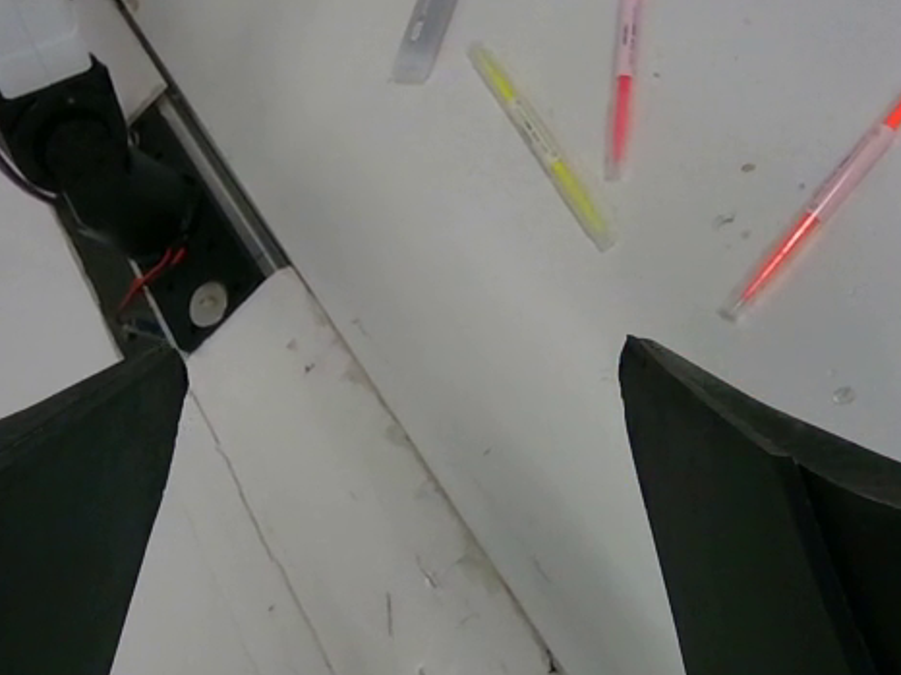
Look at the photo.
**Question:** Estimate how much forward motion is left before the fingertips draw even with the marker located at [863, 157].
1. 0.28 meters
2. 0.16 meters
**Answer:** 2

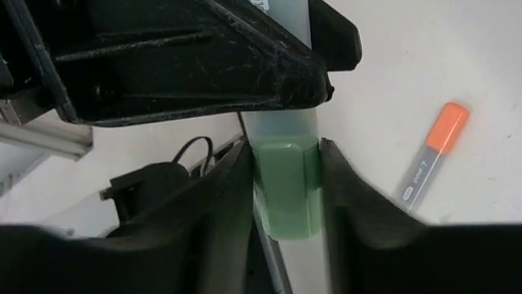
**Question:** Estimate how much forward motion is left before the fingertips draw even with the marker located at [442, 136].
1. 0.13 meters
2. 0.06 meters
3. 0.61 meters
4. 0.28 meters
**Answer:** 1

